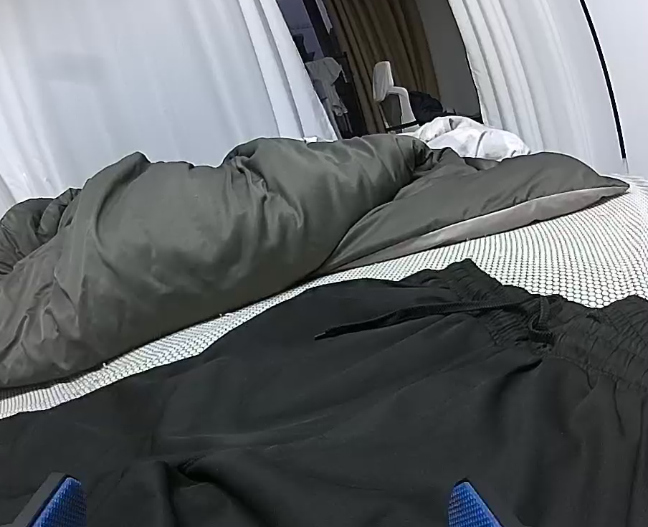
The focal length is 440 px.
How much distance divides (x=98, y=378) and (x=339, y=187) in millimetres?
485

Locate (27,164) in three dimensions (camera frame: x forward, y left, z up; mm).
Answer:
(1673, 1318, 525)

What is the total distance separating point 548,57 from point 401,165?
5.255ft

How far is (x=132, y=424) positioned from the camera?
1.179 feet

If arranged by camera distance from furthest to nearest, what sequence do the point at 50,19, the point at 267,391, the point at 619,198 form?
the point at 50,19, the point at 619,198, the point at 267,391

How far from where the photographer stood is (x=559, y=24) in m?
1.741

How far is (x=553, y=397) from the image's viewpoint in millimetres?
228

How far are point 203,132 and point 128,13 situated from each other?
0.744 metres

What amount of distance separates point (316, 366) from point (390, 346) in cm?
6.6

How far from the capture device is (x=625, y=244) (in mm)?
488

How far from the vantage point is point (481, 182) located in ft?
2.383

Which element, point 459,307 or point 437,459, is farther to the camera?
point 459,307

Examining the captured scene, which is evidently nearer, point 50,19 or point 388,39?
point 50,19

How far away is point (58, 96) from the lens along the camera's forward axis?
1686 millimetres

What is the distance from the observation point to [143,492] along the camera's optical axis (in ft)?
0.675

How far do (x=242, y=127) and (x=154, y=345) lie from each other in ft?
5.064

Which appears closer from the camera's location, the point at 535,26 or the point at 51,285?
the point at 51,285

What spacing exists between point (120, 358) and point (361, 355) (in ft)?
1.385

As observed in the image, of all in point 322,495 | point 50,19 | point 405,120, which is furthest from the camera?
point 405,120

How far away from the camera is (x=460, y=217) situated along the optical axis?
26.30 inches

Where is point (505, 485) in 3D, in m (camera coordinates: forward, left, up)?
(0.182, -0.092, -0.101)

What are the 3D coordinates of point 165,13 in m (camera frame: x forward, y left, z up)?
(1.800, 0.691, 1.250)

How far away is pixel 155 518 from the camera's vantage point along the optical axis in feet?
0.619
